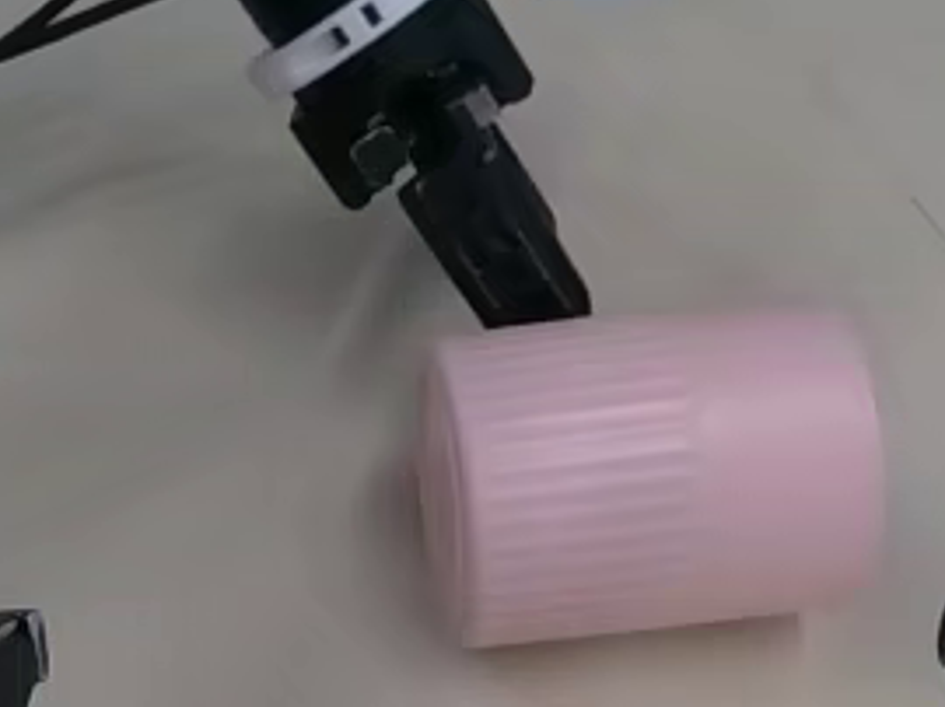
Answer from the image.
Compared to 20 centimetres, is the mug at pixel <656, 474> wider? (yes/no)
no
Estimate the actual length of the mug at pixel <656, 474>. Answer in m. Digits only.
0.101
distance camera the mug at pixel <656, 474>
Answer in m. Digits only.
0.291
